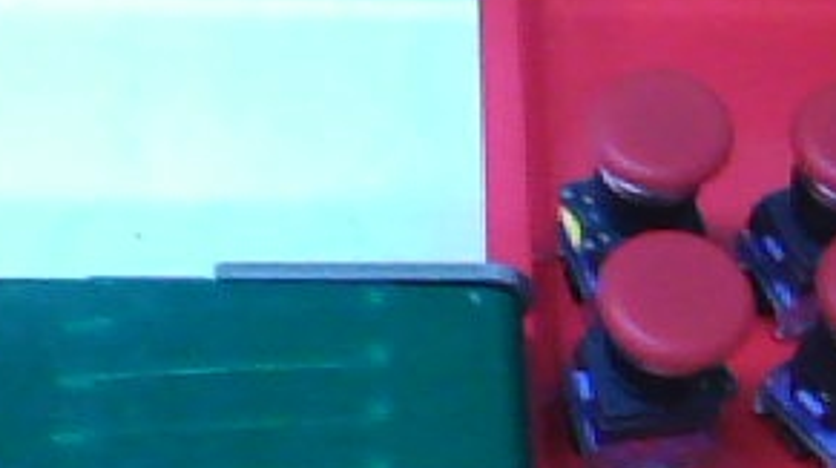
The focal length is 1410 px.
Query: Do you know how wide the round red button near x=673, y=297 is in millimetres? No need to be exact.
Result: 37
Query: The round red button near x=673, y=297 — depth in millimetres? No need to be exact.
Result: 341
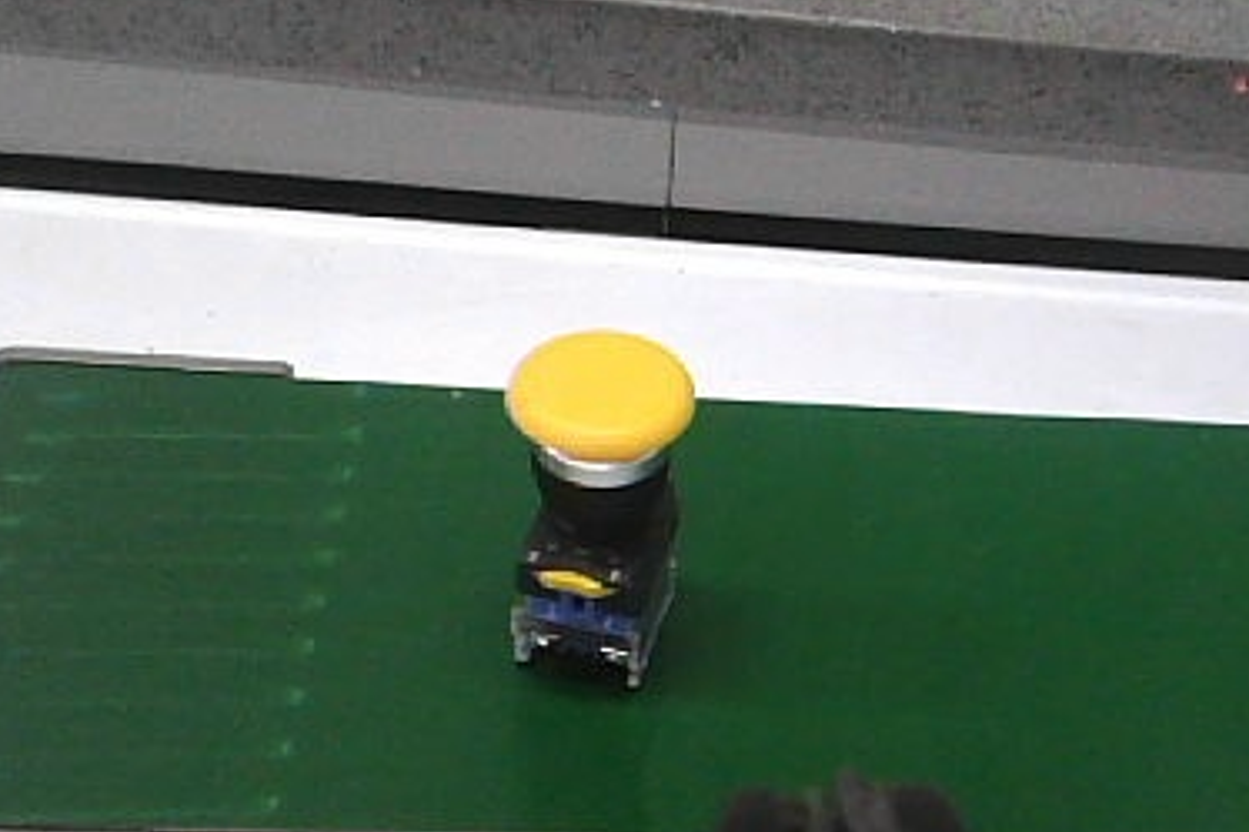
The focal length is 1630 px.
Query: Do you know how wide the yellow button near x=596, y=395 is in millimetres? No need to be exact.
Result: 37
Query: The yellow button near x=596, y=395 — depth in millimetres? No need to be exact.
Result: 331
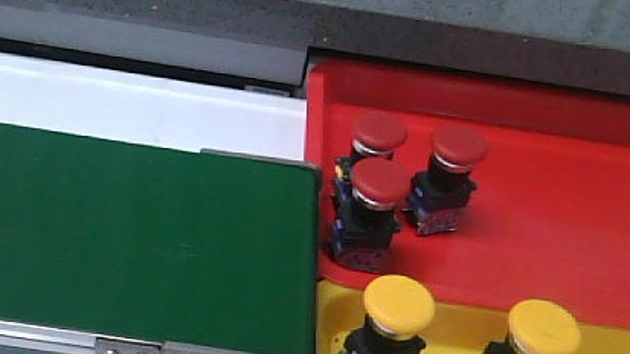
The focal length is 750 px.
Query: The red tray — depth in millimetres? No need to be exact.
Result: 571
